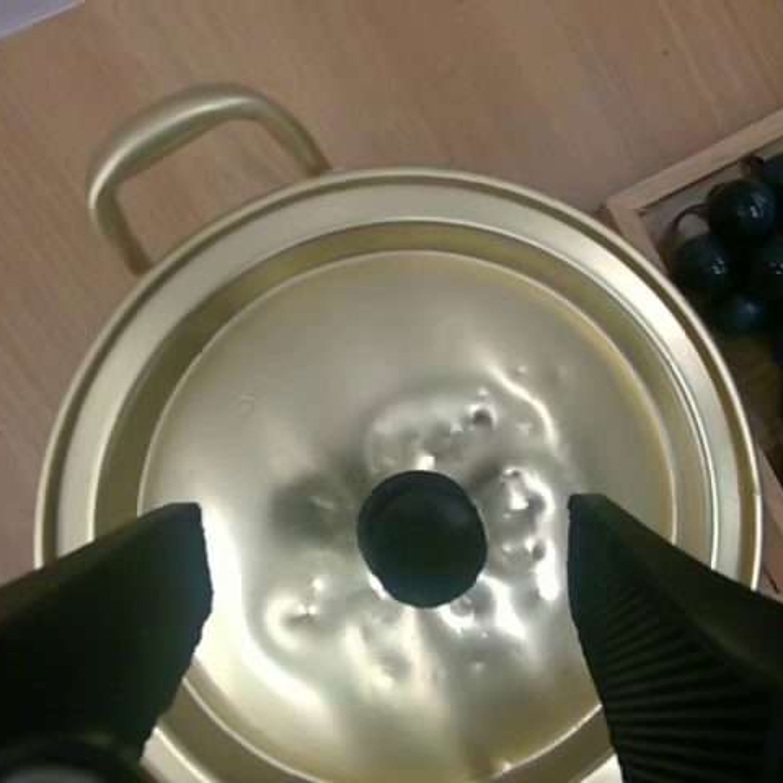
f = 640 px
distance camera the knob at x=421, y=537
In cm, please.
About 12.5 centimeters.
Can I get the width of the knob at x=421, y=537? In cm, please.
About 2.5 centimeters.
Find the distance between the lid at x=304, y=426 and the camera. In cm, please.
About 15.1 centimeters.
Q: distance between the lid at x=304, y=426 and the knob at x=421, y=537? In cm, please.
About 4.4 centimeters.
